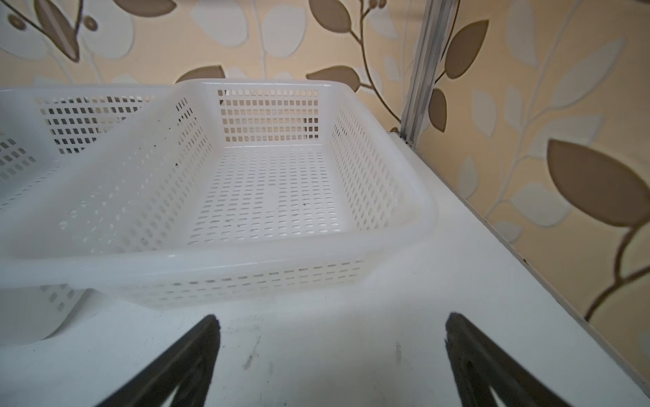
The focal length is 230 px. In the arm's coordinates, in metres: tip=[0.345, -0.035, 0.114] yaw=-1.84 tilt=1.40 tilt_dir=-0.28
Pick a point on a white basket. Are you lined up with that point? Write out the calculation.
White basket: pixel (254, 188)
Going straight down, the gripper lands: below the picture
Error right in the picture ≈ -0.105 m
Error up in the picture ≈ 0.223 m
Picture right, in the arm's axes = (cos(yaw), sin(yaw)) = (cos(-1.84), sin(-1.84)) = (-0.266, -0.964)
Picture up, in the arm's axes = (-sin(yaw), cos(yaw)) = (0.964, -0.266)
Move = error right × picture right + error up × picture up = -0.105 × (-0.266, -0.964) + 0.223 × (0.964, -0.266) = (0.243, 0.042) m
New position = tip + move = (0.345, -0.035) + (0.243, 0.042) = (0.588, 0.007) m
Distance to move = √(0.243² + 0.042²) = 0.247 m
Lined up (within 0.02 m)? 0.247 ≥ 0.02, so no
